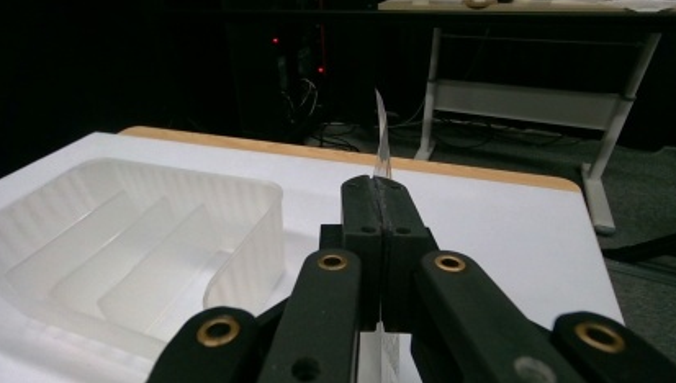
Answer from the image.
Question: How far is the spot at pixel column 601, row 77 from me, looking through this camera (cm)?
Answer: 147.6 cm

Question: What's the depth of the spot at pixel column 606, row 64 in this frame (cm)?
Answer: 144.8 cm

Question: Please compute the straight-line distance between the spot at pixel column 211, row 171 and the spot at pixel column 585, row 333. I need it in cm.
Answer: 50.9 cm

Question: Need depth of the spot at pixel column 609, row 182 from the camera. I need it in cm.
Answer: 157.4 cm

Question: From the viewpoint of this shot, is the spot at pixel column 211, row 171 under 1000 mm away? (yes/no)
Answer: yes

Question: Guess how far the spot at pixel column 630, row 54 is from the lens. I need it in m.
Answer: 1.408 m

